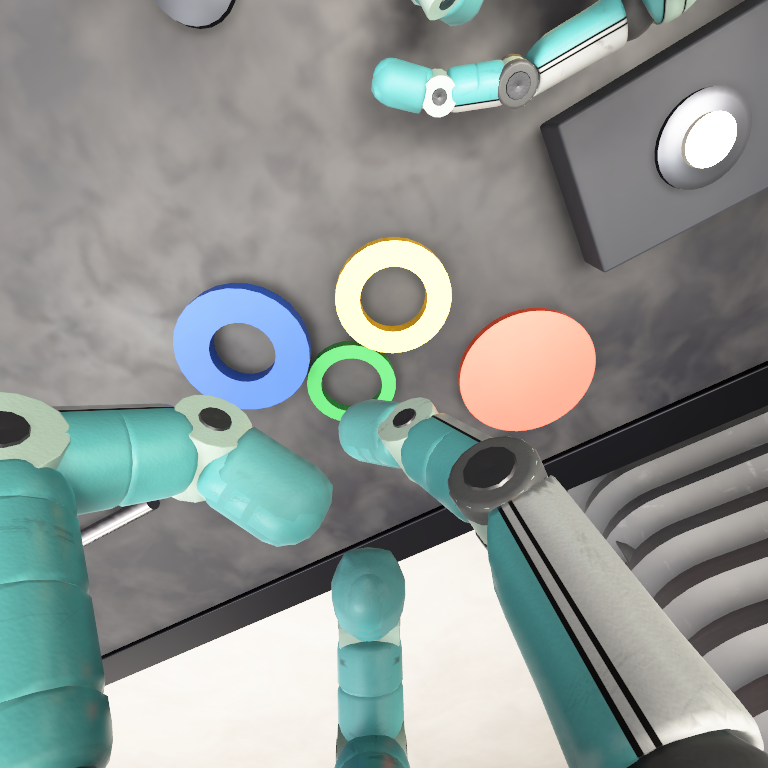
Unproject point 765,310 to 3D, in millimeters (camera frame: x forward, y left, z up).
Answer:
(317, -272, 52)

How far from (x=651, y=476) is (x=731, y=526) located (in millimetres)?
78

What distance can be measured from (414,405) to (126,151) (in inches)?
9.62

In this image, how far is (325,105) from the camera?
243mm

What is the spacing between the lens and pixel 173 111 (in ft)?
0.791

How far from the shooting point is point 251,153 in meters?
0.253

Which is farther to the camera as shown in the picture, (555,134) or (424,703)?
(424,703)

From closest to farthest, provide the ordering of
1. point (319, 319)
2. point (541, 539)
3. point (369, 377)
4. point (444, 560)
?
point (541, 539) → point (319, 319) → point (369, 377) → point (444, 560)

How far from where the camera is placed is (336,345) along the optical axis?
30.9cm

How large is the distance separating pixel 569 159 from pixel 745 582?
0.318 meters

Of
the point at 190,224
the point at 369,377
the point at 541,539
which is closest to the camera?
the point at 541,539

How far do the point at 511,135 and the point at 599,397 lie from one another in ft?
0.663

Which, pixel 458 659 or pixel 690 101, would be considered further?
pixel 458 659

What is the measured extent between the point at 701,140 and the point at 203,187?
27.0 centimetres

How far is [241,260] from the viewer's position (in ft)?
0.924

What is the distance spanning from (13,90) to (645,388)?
1.448ft

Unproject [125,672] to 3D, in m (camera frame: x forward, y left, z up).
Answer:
(0.487, 0.283, -0.316)

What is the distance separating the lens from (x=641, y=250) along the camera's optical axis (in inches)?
10.35

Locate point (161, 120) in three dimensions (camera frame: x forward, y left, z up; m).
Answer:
(0.243, 0.122, 0.144)

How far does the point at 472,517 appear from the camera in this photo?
0.080 metres

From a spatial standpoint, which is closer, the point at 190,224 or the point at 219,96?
the point at 219,96

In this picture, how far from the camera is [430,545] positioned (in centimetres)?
41.2

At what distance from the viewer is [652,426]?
0.357 metres
